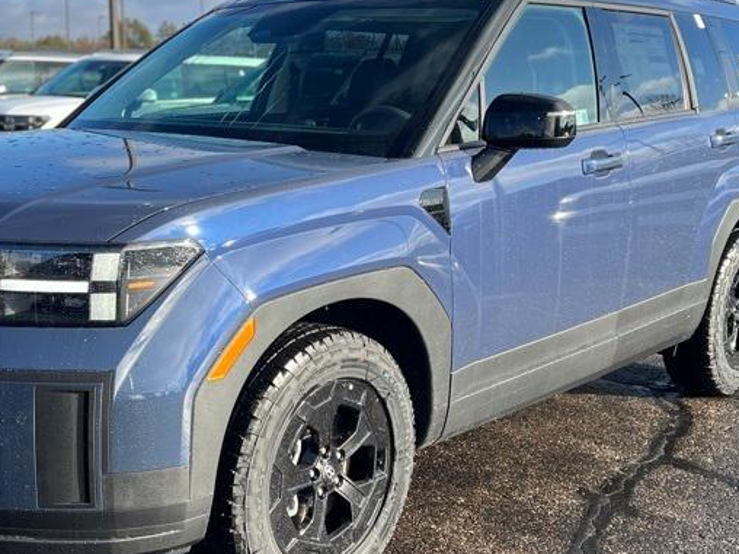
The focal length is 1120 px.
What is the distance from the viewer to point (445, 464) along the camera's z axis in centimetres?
471

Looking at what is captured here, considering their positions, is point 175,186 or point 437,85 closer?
point 175,186

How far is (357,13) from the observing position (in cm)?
430

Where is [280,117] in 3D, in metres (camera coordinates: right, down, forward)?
(-0.32, -0.57, 3.98)

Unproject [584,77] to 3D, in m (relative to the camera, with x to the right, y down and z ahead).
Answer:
(0.83, -0.78, 4.45)

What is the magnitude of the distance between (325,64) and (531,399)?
4.81ft

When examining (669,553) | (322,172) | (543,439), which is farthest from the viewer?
(543,439)

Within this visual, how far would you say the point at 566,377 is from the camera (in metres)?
4.38

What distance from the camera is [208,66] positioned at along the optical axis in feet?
14.8

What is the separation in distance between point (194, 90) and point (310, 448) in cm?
177

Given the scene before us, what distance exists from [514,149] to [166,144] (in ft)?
3.83

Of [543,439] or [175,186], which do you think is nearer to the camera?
[175,186]

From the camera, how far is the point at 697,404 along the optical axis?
18.6 feet

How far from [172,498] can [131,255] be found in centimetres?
64

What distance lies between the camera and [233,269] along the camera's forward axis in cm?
289

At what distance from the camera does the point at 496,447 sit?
4940 mm

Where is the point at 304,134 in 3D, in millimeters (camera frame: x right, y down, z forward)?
(-224, -490, 3830)

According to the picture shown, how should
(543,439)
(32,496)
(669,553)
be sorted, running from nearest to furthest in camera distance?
(32,496), (669,553), (543,439)

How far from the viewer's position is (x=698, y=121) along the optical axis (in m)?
5.14

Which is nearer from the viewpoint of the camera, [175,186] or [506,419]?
[175,186]

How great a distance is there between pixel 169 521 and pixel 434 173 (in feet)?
4.63

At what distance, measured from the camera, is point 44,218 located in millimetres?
2781

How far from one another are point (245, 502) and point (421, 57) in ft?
5.77
